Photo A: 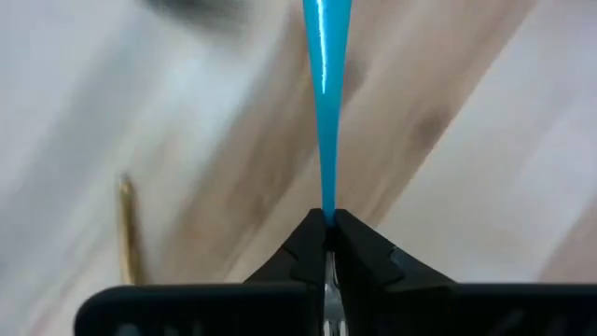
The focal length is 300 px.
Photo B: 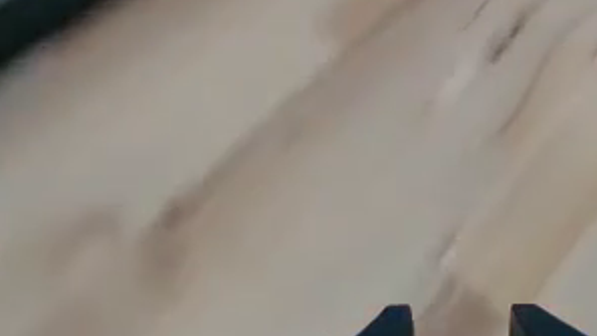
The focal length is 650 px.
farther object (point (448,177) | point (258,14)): point (258,14)
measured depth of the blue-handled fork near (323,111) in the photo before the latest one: 3.7 inches
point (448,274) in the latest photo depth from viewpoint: 9.6 inches
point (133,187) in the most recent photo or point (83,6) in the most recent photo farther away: point (83,6) in the most recent photo
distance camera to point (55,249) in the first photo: 4.6 inches
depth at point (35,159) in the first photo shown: 4.4 inches
